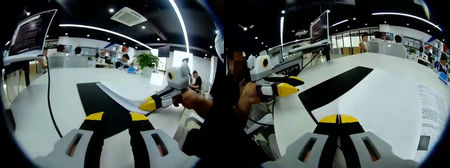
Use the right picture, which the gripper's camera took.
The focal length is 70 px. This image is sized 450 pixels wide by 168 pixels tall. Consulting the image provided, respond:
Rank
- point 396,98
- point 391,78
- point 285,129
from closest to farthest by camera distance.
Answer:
point 285,129 < point 396,98 < point 391,78

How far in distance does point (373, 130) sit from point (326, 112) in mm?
92

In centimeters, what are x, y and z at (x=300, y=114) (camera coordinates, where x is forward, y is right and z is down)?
(13.2, -8.0, 6.7)

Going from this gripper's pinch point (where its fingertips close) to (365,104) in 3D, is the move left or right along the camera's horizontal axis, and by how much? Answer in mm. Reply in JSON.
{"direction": "right", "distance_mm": 43}

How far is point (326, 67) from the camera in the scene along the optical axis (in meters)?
0.42

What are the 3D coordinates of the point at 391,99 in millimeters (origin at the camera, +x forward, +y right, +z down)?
(131, 120, 37)

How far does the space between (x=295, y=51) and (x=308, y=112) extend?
12.62 inches

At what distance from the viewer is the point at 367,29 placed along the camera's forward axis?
4086 millimetres

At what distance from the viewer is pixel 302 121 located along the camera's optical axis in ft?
0.38

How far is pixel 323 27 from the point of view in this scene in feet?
1.27

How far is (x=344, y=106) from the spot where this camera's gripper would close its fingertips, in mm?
19

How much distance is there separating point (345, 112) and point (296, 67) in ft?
5.45

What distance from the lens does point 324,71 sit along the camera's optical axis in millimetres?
365

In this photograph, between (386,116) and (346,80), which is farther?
(346,80)

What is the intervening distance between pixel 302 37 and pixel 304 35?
246 millimetres

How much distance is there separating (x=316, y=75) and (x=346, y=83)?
16.2 centimetres

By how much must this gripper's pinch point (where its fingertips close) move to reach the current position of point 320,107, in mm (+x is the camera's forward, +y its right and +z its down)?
(19, -49, -2)

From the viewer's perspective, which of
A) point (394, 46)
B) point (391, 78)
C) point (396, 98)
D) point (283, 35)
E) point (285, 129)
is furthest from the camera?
point (283, 35)

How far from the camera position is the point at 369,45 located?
1.47 metres

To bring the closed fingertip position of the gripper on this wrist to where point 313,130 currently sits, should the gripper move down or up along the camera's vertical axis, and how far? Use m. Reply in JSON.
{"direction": "down", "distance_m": 0.025}

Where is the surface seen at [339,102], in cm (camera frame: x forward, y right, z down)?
(15.5, 0.3, 4.2)

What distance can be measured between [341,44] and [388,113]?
20.472 ft

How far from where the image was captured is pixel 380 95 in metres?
0.15

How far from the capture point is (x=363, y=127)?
93 millimetres

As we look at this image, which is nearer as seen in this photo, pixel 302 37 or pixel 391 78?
pixel 391 78

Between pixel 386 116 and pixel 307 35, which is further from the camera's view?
pixel 307 35

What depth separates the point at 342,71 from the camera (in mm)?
331
